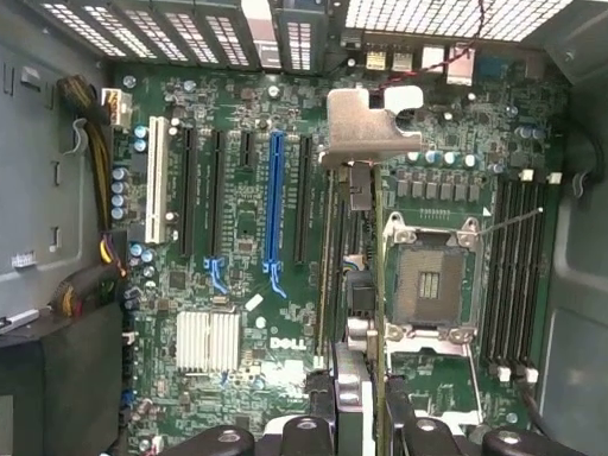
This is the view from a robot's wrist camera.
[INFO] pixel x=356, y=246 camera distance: 335 mm.
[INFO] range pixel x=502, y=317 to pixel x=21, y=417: 303 mm.
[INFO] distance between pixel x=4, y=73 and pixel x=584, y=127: 342 mm.
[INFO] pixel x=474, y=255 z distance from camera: 335 mm.
